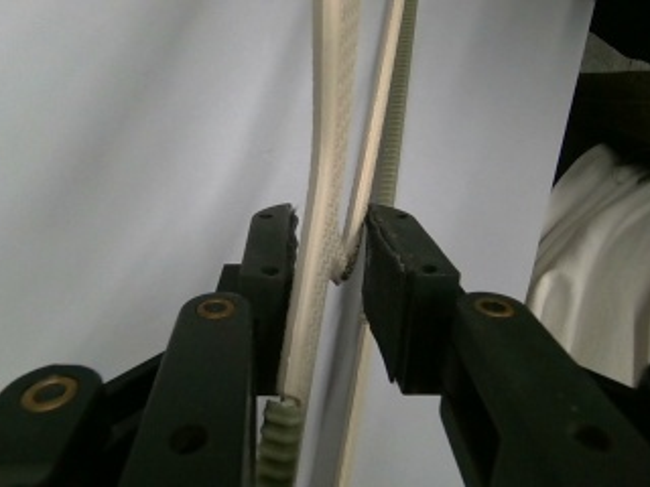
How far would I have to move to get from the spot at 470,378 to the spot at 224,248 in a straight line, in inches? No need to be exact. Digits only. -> 4
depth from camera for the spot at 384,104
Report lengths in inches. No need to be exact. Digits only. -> 7
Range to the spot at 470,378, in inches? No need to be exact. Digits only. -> 3
